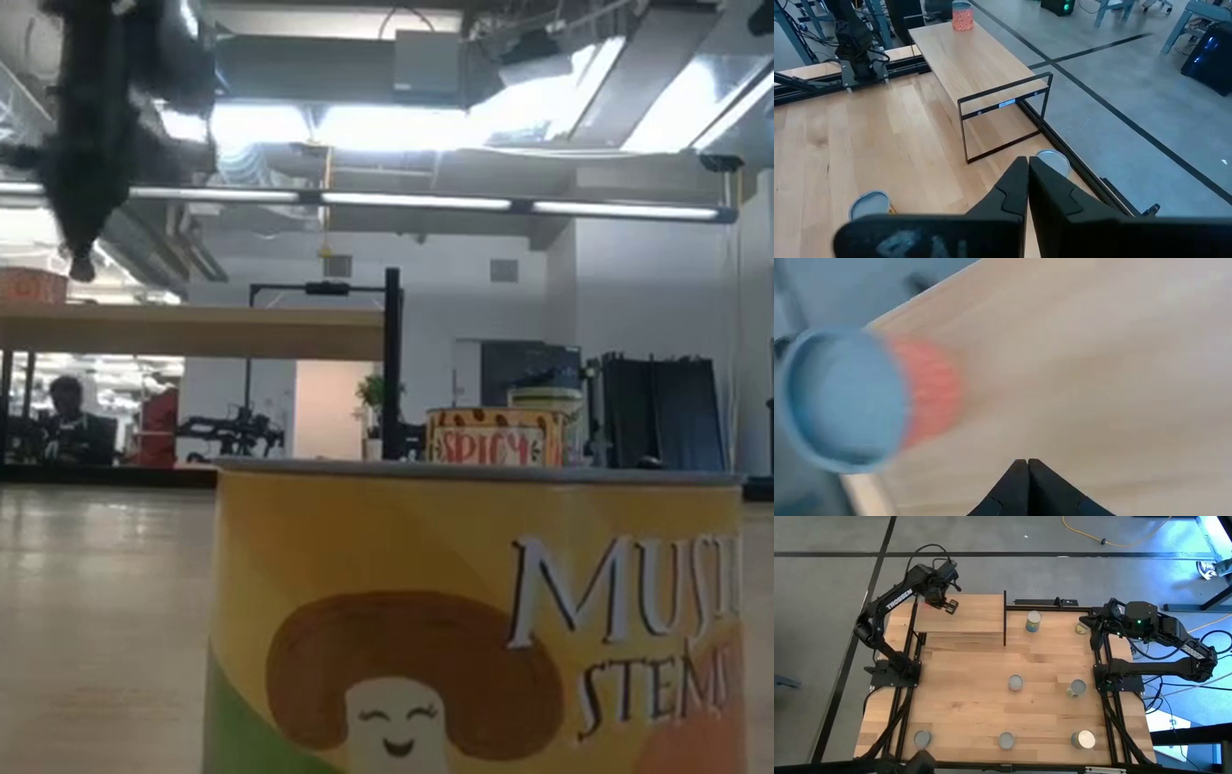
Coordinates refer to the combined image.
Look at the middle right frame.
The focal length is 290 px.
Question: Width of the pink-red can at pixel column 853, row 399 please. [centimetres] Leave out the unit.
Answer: 5.8

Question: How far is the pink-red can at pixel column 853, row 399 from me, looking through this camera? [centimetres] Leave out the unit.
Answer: 12.3

